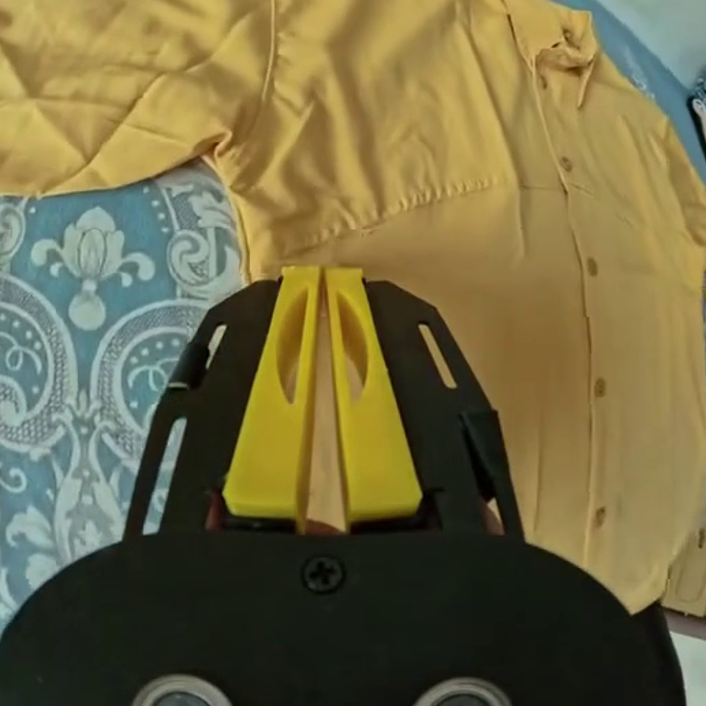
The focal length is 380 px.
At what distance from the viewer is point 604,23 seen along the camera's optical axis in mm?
472

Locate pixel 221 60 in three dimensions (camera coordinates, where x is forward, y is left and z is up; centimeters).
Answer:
(18.5, 8.1, 18.1)

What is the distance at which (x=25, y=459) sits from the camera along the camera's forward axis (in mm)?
151

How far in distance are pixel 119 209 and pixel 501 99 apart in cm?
33.4

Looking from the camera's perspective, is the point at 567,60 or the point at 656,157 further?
the point at 656,157

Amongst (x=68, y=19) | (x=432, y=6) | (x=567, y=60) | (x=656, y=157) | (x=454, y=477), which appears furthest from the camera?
(x=656, y=157)

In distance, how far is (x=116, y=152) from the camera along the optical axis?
0.16m

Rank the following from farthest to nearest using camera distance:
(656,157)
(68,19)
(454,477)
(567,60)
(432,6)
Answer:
(656,157) > (567,60) > (432,6) > (68,19) > (454,477)

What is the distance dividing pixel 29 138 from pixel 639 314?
1.821 ft

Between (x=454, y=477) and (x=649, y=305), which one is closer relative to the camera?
(x=454, y=477)

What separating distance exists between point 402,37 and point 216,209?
217 millimetres

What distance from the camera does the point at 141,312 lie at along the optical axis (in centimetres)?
18.1

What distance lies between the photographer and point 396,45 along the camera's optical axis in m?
0.24

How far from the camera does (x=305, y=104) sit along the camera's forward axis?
0.682 ft

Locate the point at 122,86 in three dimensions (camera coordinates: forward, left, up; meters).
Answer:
(0.158, 0.132, 0.148)

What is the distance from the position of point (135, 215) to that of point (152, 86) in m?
0.08

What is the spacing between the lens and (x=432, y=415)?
8.2cm

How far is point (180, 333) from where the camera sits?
0.19 metres

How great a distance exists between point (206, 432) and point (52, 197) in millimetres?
186

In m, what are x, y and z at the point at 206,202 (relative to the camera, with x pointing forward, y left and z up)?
(0.196, 0.083, 0.084)

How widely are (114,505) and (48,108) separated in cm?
22.2

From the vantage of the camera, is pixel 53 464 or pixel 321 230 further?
pixel 321 230

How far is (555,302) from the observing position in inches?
11.93
